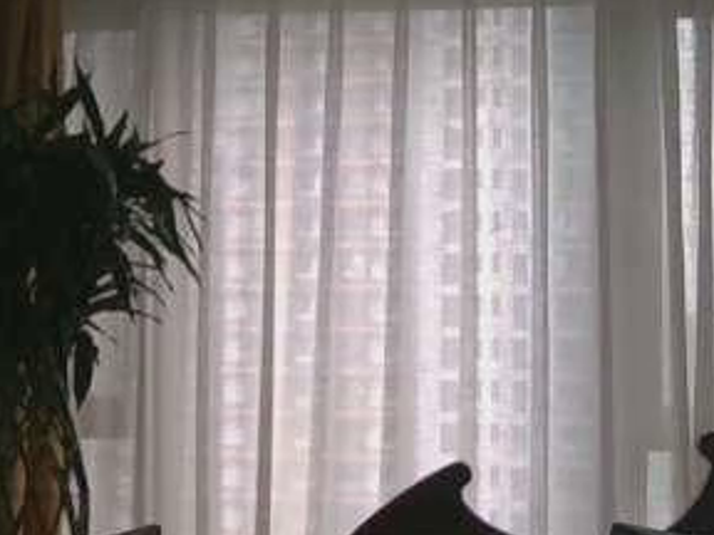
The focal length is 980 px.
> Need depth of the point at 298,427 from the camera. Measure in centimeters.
269.5 centimeters.
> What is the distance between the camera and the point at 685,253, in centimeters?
268.7 centimeters.
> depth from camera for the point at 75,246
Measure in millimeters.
2012 millimeters.
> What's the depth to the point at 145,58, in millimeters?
2877 millimeters.
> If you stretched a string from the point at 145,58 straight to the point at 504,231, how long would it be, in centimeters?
115.9 centimeters.
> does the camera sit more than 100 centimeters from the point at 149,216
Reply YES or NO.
YES.
